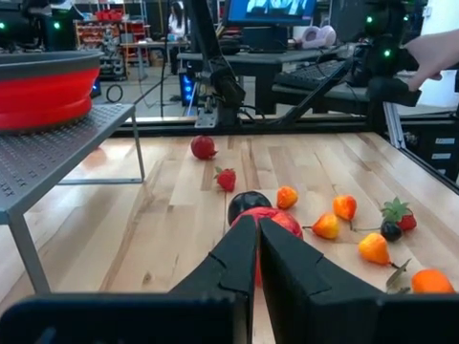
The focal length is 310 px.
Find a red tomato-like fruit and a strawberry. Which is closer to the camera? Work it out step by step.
Red tomato-like fruit: at (202, 143), depth ≈ 65.1 cm
Strawberry: at (228, 185), depth ≈ 54.6 cm
Comparison: 54.6 < 65.1
Answer: strawberry
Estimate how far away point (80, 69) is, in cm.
40.9
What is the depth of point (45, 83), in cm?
38.0
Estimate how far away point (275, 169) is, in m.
0.620
